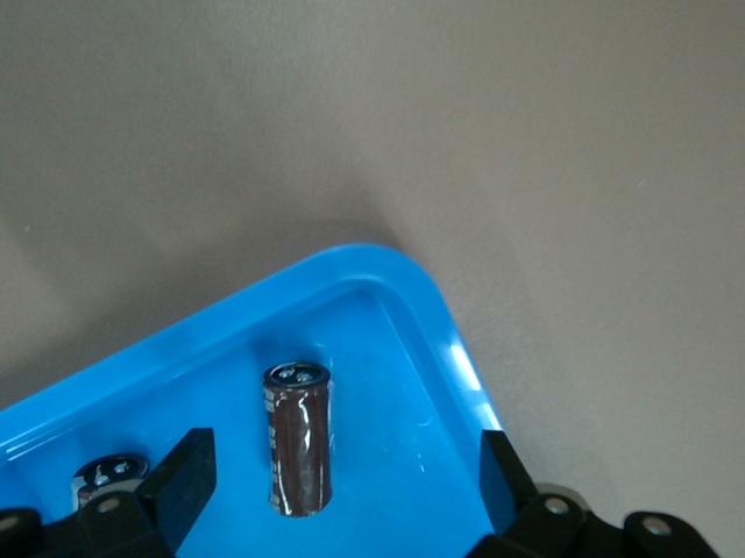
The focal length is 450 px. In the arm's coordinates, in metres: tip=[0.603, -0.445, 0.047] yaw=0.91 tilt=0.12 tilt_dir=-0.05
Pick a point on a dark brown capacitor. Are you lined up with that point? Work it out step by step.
Dark brown capacitor: at (296, 388)
Going straight down, the gripper lands at: (346, 395)
Gap right in the image ≈ -0.021 m
Gap up in the image ≈ 0.017 m
Image right, in the arm's axes = (cos(yaw), sin(yaw)) = (cos(0.91), sin(0.91)) = (0.614, 0.790)
Image up, in the arm's axes = (-sin(yaw), cos(yaw)) = (-0.790, 0.614)
Move = gap right * image right + gap up * image up = -0.021 * (0.614, 0.790) + 0.017 * (-0.790, 0.614) = (-0.026, -0.006) m
Target = tip + move = (0.603, -0.445) + (-0.026, -0.006) = (0.577, -0.451) m
Distance to move = sqrt((-0.026)^2 + (-0.006)^2) = 0.027 m
Lined up (within 0.02 m)? 0.027 >= 0.02, so no
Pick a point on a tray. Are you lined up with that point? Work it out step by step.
Tray: at (357, 310)
Going straight down, the gripper lands at: (346, 395)
Gap right in the image ≈ 0.006 m
Gap up in the image ≈ 0.041 m
Image right, in the arm's axes = (cos(yaw), sin(yaw)) = (cos(0.91), sin(0.91)) = (0.614, 0.790)
Image up, in the arm's axes = (-sin(yaw), cos(yaw)) = (-0.790, 0.614)
Move = gap right * image right + gap up * image up = 0.006 * (0.614, 0.790) + 0.041 * (-0.790, 0.614) = (-0.029, 0.030) m
Target = tip + move = (0.603, -0.445) + (-0.029, 0.030) = (0.574, -0.415) m
Distance to move = sqrt((-0.029)^2 + 0.030^2) = 0.042 m
Lined up (within 0.02 m)? 0.042 >= 0.02, so no
